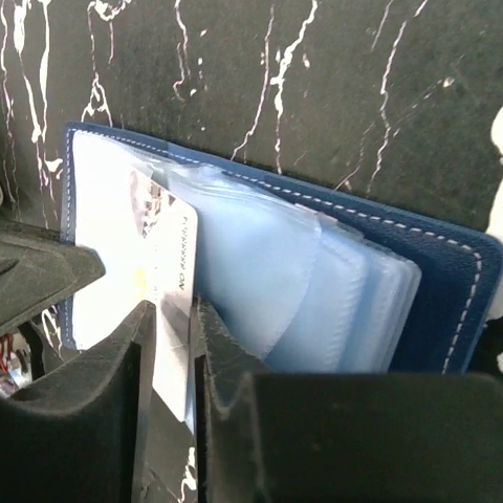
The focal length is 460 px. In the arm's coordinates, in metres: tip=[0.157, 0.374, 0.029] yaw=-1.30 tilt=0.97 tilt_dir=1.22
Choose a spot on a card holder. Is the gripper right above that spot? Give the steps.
Card holder: pixel (455, 254)
Going straight down, the gripper lands at: (178, 307)
Gap right in the image ≈ 0.076 m
Gap up in the image ≈ 0.037 m
Image right, in the arm's axes = (cos(yaw), sin(yaw)) = (cos(-1.30), sin(-1.30)) = (0.267, -0.964)
Image up, in the arm's axes = (-sin(yaw), cos(yaw)) = (0.964, 0.267)
Move = gap right · image right + gap up · image up = 0.076 · (0.267, -0.964) + 0.037 · (0.964, 0.267) = (0.056, -0.063) m
Target = tip + move = (0.157, 0.374) + (0.056, -0.063) = (0.213, 0.311) m
Distance to move = √(0.056² + (-0.063)²) = 0.084 m
Lined up (within 0.02 m)? 0.084 ≥ 0.02, so no
